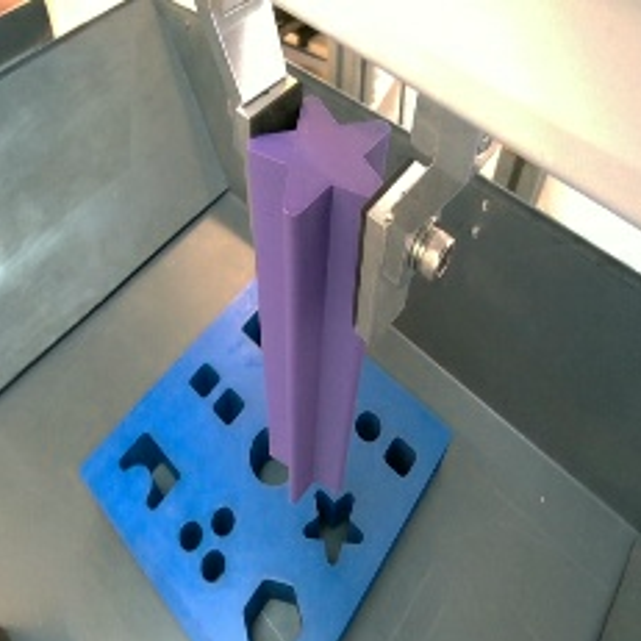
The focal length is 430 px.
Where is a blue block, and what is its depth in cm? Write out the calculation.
Location: (178, 478)
Endpoints: (149, 391), (367, 588)
Apparent size = √((367 − 149)² + (588 − 391)²) = 294 px
Physical size ≈ 22.4 cm
Distance = focal length × physical size / apparent size = 430 × 22.4 / 294 = 32.8 cm
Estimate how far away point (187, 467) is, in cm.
35.7
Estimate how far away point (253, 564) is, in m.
0.32
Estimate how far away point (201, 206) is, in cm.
56.8
